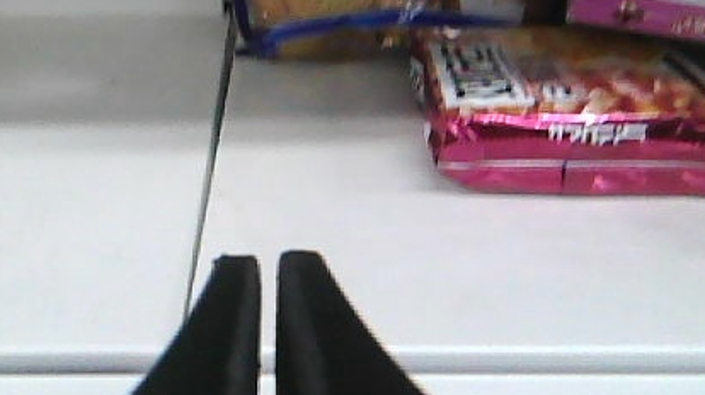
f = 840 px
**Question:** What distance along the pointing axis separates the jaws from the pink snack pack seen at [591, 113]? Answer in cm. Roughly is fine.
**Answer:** In the pointing direction, the distance still to close between the jaws and the pink snack pack seen at [591, 113] is 20 centimeters.

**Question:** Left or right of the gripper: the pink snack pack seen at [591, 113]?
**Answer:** Measured against the claw, the pink snack pack seen at [591, 113] lies right.

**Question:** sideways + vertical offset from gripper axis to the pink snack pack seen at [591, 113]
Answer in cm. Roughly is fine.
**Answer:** The alignment correction needed for the pink snack pack seen at [591, 113] in the tool frame is 13 centimeters right and 5 centimeters down.

